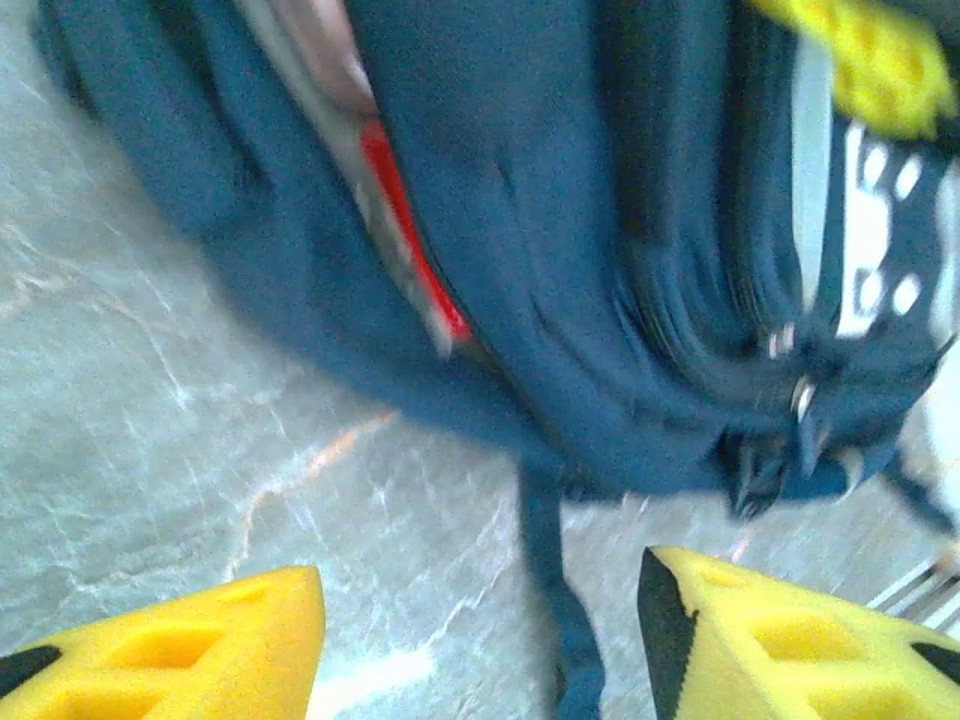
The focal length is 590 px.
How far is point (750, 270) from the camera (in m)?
0.173
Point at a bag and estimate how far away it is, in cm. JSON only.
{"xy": [615, 270], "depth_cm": 17.5}
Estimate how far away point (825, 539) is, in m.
0.406
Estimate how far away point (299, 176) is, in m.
0.185
